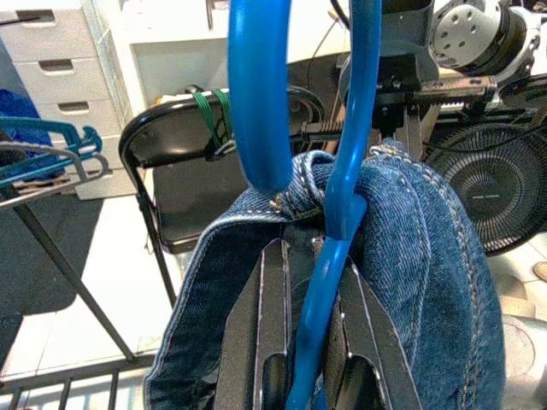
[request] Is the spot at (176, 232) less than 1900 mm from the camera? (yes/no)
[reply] Yes
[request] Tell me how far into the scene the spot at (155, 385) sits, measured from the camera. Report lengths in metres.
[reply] 0.140 m
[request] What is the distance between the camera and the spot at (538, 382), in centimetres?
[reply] 26.9 cm
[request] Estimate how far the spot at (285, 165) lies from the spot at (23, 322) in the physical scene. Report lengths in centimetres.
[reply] 120.3 cm
